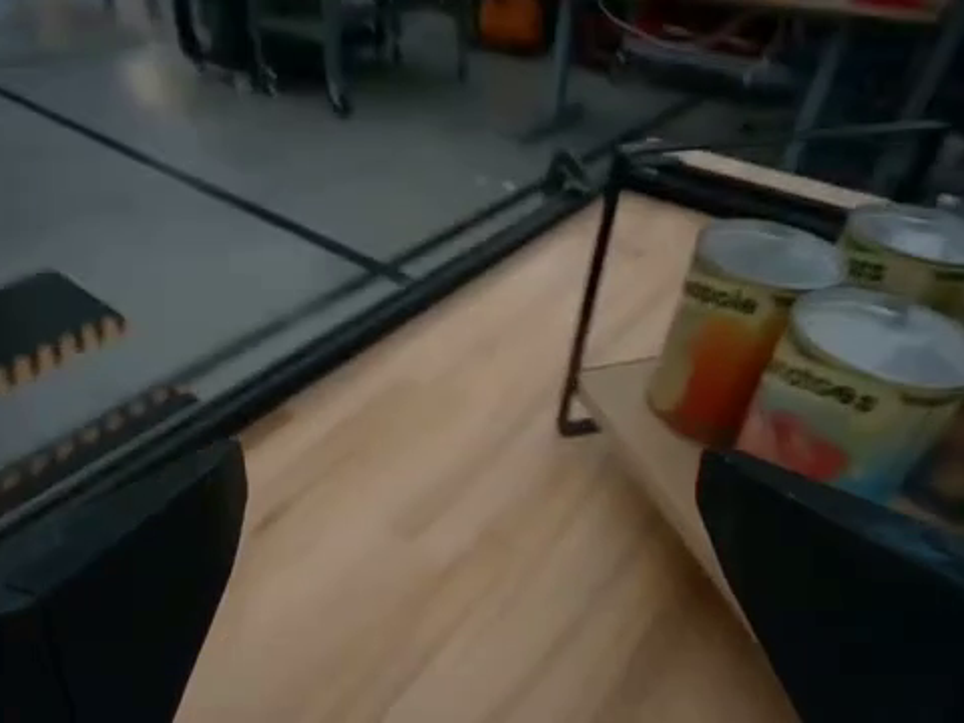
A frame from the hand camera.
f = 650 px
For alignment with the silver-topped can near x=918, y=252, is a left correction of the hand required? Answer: No
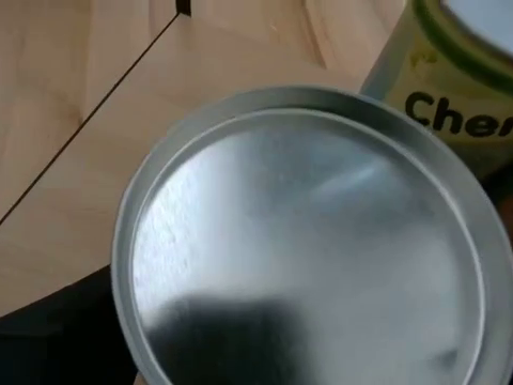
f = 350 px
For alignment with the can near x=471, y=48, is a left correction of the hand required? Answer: No
